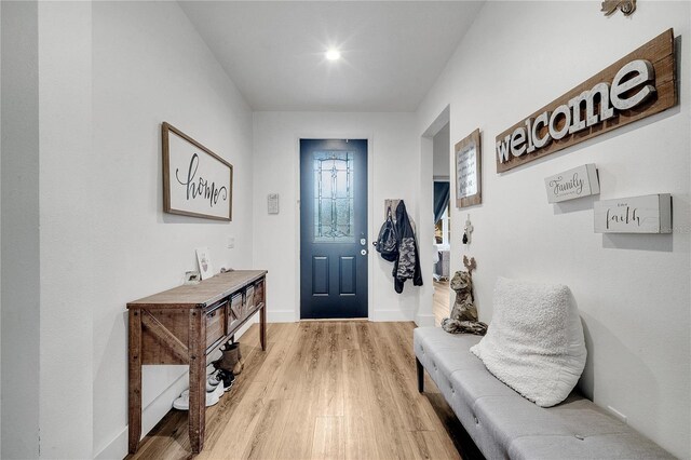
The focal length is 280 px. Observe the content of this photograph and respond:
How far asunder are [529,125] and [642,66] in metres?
0.55

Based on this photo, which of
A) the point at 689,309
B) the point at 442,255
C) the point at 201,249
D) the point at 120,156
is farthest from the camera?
the point at 442,255

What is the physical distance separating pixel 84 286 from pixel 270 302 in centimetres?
272

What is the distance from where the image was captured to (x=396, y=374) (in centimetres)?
224

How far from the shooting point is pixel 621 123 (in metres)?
1.00

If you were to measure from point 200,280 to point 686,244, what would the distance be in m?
2.46

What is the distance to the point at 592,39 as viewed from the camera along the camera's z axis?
1123 mm

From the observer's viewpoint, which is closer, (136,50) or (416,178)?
(136,50)

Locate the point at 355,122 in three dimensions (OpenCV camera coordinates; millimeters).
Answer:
(131, -1374, 3600)

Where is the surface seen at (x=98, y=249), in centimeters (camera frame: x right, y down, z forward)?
(-111, 9, 127)

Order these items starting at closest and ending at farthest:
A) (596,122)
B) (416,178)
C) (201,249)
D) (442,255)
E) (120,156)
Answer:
(596,122) < (120,156) < (201,249) < (416,178) < (442,255)

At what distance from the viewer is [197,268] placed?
2.14 m

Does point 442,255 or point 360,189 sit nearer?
point 360,189

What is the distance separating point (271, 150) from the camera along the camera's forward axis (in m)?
3.59

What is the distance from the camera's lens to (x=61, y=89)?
0.88 metres

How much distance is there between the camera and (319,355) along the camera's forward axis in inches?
102

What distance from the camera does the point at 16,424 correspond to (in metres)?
0.84

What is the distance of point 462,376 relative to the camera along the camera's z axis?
1.32 metres

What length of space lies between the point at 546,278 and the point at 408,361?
4.95 feet

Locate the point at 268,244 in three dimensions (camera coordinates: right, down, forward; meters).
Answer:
(-0.98, 0.19, 3.59)

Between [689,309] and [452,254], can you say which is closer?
[689,309]

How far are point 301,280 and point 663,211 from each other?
3.22 metres

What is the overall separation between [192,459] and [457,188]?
2.52 metres
